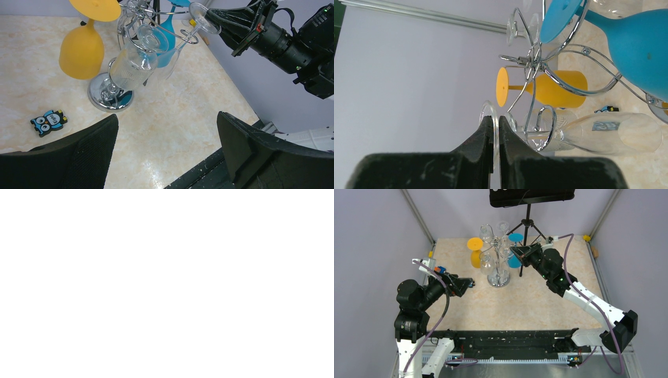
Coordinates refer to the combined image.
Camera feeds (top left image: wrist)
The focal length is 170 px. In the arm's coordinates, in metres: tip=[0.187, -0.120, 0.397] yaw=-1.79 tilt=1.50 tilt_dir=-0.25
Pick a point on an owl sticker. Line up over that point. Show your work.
Owl sticker: pixel (49, 122)
Spot straight below the gripper: (109, 181)
Error right in the image ~ -0.177 m
Error up in the image ~ 0.120 m
Image right, in the arm's axes = (cos(yaw), sin(yaw)) = (cos(-1.79), sin(-1.79)) = (-0.217, -0.976)
Image up, in the arm's axes = (-sin(yaw), cos(yaw)) = (0.976, -0.217)
Move = error right * image right + error up * image up = -0.177 * (-0.217, -0.976) + 0.120 * (0.976, -0.217) = (0.156, 0.147) m
Goal = tip + move = (0.187, -0.120) + (0.156, 0.147) = (0.343, 0.027) m
Length of the move = sqrt(0.156**2 + 0.147**2) = 0.214 m
Lined up before moving (within 0.02 m)? 0.214 >= 0.02, so no
